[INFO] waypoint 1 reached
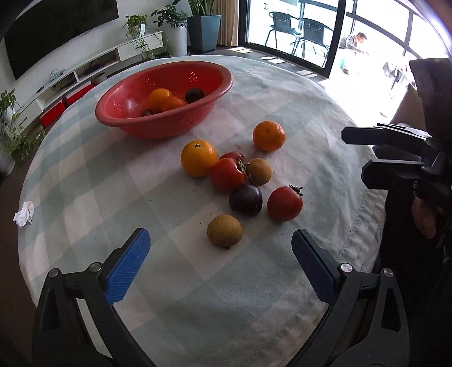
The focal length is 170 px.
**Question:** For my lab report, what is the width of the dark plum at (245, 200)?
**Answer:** 1.2 inches

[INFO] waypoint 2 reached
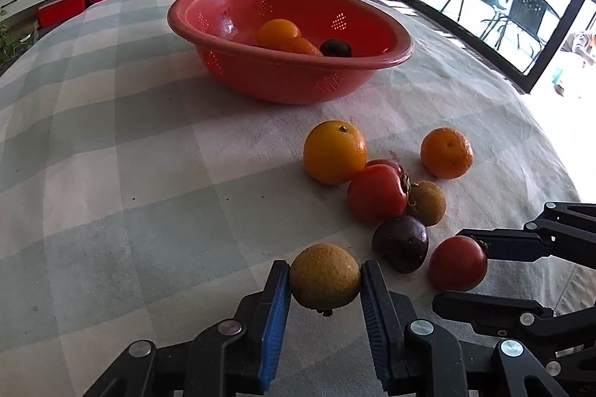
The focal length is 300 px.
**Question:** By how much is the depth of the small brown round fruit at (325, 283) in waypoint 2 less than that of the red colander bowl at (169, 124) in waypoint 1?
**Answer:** 2.9 inches

